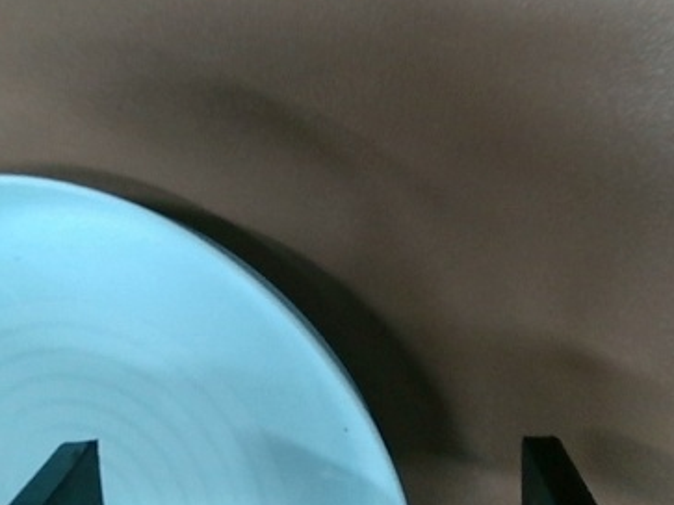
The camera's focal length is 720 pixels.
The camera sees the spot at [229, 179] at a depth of seventeen centimetres.
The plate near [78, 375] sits nineteen centimetres from the camera.
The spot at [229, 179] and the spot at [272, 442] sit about six centimetres from each other.
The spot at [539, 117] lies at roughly fifteen centimetres from the camera.
